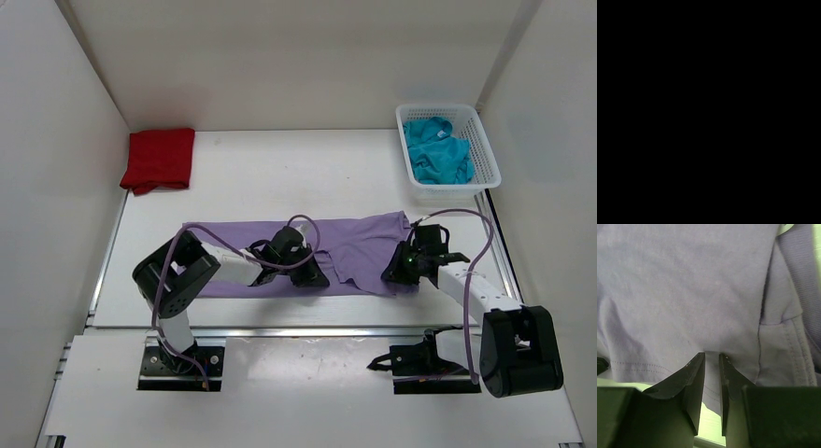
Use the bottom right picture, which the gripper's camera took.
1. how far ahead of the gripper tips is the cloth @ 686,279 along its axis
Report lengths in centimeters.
3.1 cm
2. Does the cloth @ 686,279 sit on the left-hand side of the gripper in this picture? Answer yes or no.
yes
